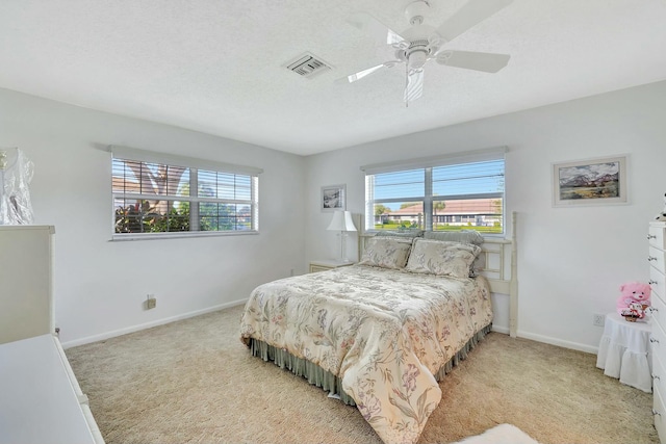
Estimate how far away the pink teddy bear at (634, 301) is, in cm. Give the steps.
Edge pixels: (633, 282), (633, 321)
Actual span ≈ 30.2 cm
Span in the image = 321 - 282 = 39 px
Focal length ≈ 290 px
Distance from the camera = focal length × actual span / span in the image = 290 × 30.2 / 39 = 224.6 cm
